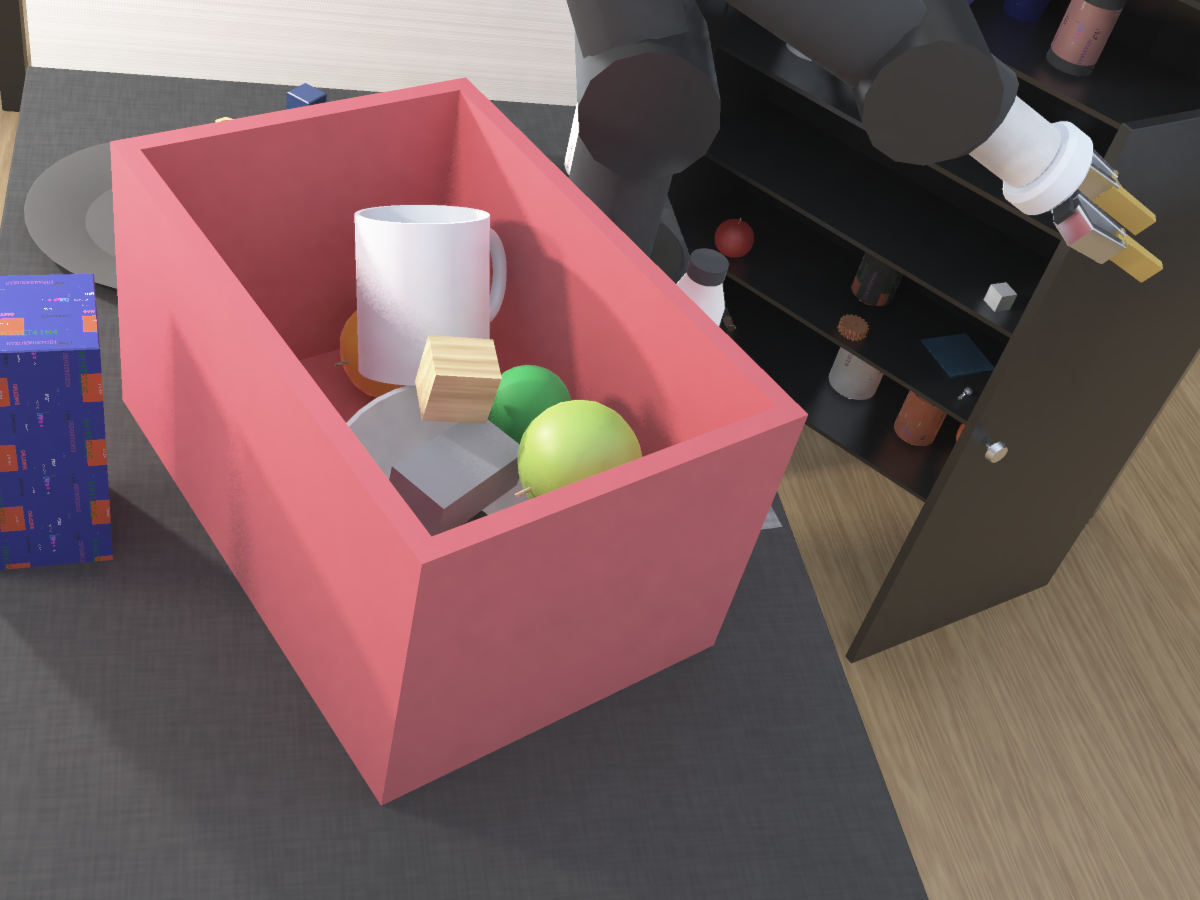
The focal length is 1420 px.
Q: In terms of distance to the camera, which is greater: the surface at <41, 208> or the block @ <457, 474>?
[a] the block @ <457, 474> [b] the surface at <41, 208>
A: [b] the surface at <41, 208>
Q: Give me the range from the camera to the surface at <602, 264>.
[a] 0.923 metres [b] 4.315 metres [c] 1.996 metres
A: [a] 0.923 metres
Q: Tell me how far into the scene the surface at <818, 16> sits, measured from the camera.
[a] 2.224 metres [b] 0.502 metres [c] 1.057 metres
A: [c] 1.057 metres
Q: The surface at <383, 811> — depth?
[a] 0.835 metres [b] 1.190 metres [c] 1.697 metres [d] 2.419 metres
A: [a] 0.835 metres
